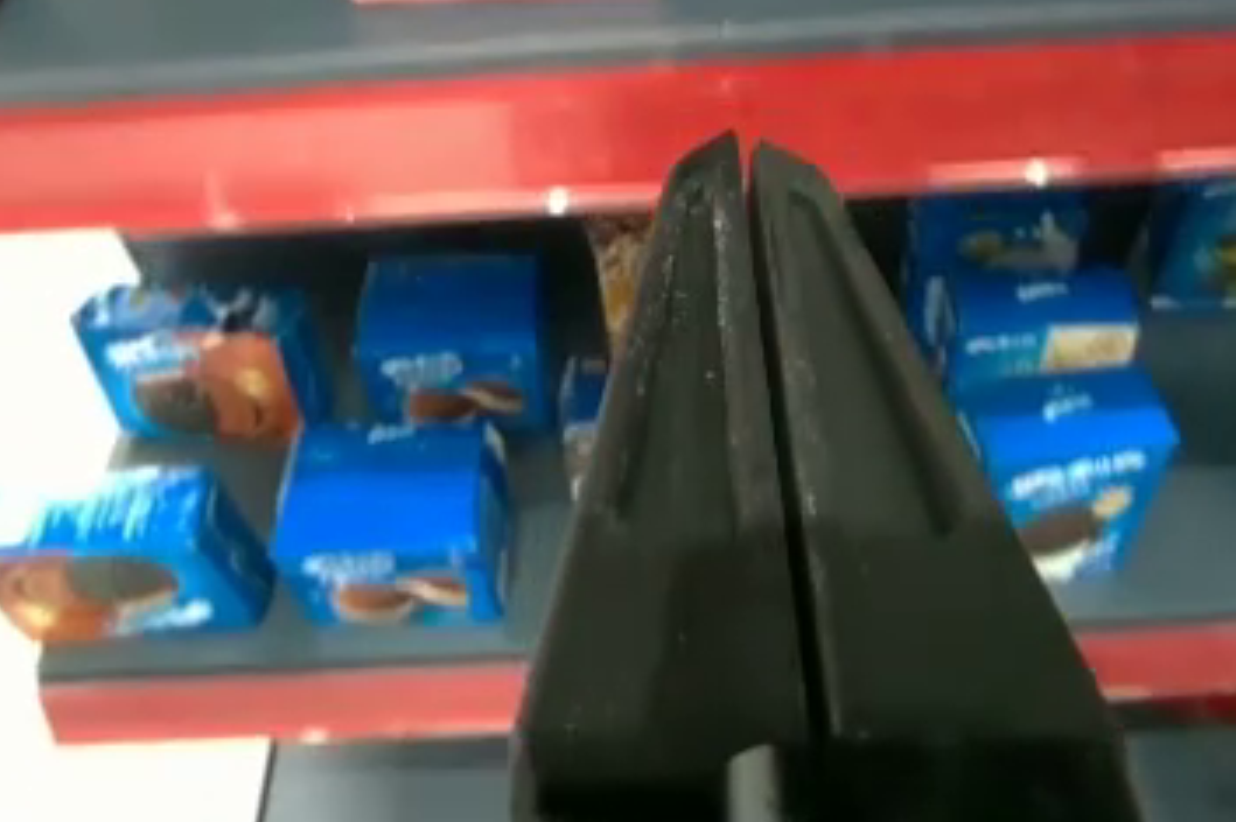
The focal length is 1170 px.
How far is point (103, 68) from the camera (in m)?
0.350
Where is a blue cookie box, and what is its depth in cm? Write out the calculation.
Location: (1073, 431)
Endpoints: (1046, 379), (1129, 545)
Size in the image = √((1129 − 1046)² + (545 − 379)²) = 186 px
Real size ≈ 9.9 cm
Distance = focal length × real size ÷ size in the image = 1170 × 9.9 ÷ 186 = 62.3 cm
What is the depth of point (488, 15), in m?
0.355
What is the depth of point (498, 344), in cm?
62.7
